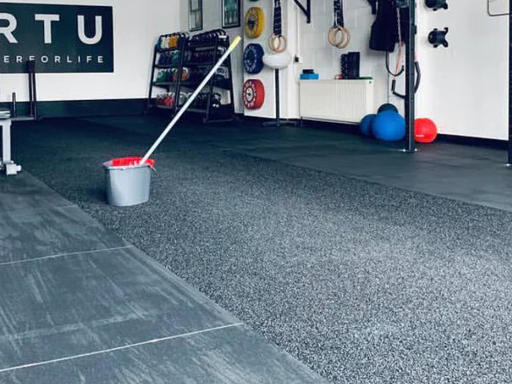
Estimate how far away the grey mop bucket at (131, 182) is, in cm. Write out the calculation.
Edge pixels: (128, 157), (128, 207)
Real span ≈ 29.3 cm
Span in the image = 207 − 157 = 50 px
Focal length ≈ 670 px
Depth = focal length × real span ÷ span in the image = 670 × 29.3 ÷ 50 = 392.6 cm
